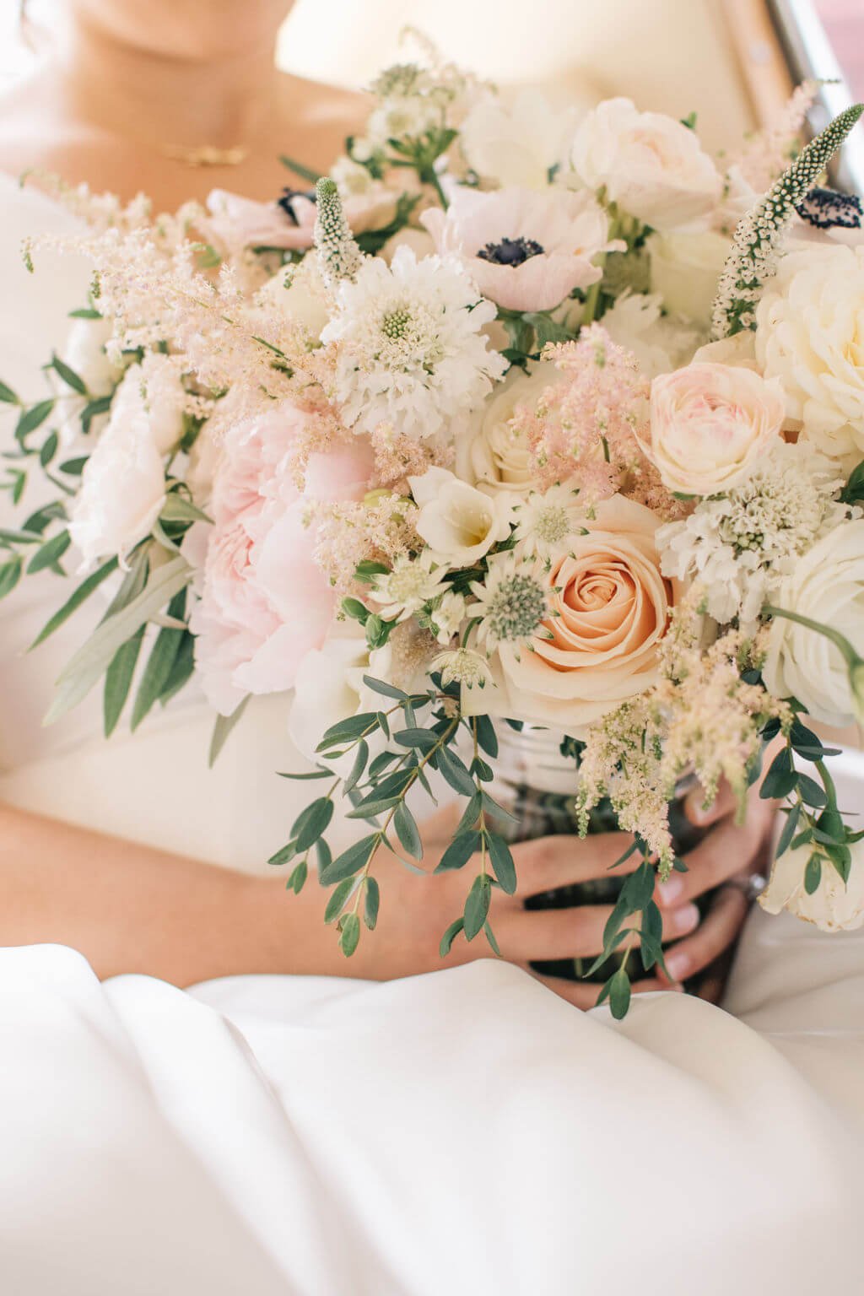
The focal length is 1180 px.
**Pick the nearer of the cream rose at (590, 628) and the spot at pixel (476, 1065).
[A] the cream rose at (590, 628)
[B] the spot at pixel (476, 1065)**
[A]

**Pick the nearer of the pink peony at (266, 556) and the spot at pixel (844, 1022).
[A] the spot at pixel (844, 1022)
[B] the pink peony at (266, 556)**
[B]

**How far from the camera would you say the spot at pixel (294, 591) is?
[A] 443 millimetres
[B] 843 millimetres
[C] 233 millimetres
[D] 1606 millimetres**
[A]

**What's the depth to the spot at pixel (511, 1065)?
[A] 475 millimetres
[B] 908 millimetres**
[A]

**Measure the pink peony at (266, 556) to the cream rose at (590, 628), straight line.
[A] 121 millimetres
[B] 63 millimetres**
[A]

